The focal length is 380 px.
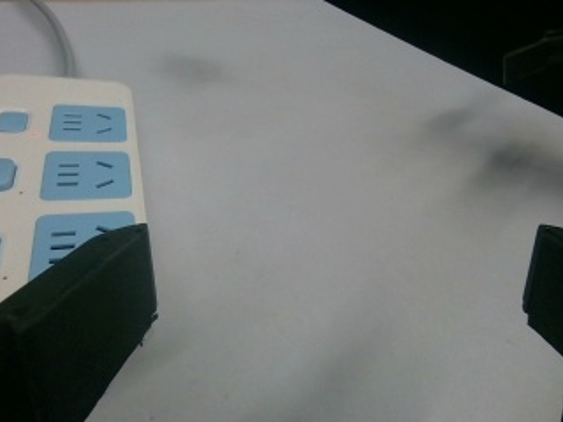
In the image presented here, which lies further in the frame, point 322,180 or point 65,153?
point 322,180

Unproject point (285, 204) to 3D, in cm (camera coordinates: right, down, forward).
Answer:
(0.3, -0.4, 23.2)

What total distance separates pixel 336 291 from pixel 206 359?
0.237 ft

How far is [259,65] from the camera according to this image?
1.228 ft

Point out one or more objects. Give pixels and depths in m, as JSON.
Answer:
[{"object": "power strip", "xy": [29, 185], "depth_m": 0.160}]

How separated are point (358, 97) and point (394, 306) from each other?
9.74 inches

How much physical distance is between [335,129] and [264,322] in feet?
0.644

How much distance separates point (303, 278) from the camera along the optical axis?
7.61 inches

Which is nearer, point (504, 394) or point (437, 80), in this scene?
point (504, 394)

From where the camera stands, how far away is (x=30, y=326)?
5.5cm

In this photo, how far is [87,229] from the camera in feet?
0.494

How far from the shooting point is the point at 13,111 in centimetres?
19.4

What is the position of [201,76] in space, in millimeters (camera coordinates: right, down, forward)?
(-68, -115, 329)

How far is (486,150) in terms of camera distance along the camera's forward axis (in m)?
0.358

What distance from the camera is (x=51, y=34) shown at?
321mm

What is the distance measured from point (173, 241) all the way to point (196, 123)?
0.113m

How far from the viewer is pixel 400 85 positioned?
431 mm
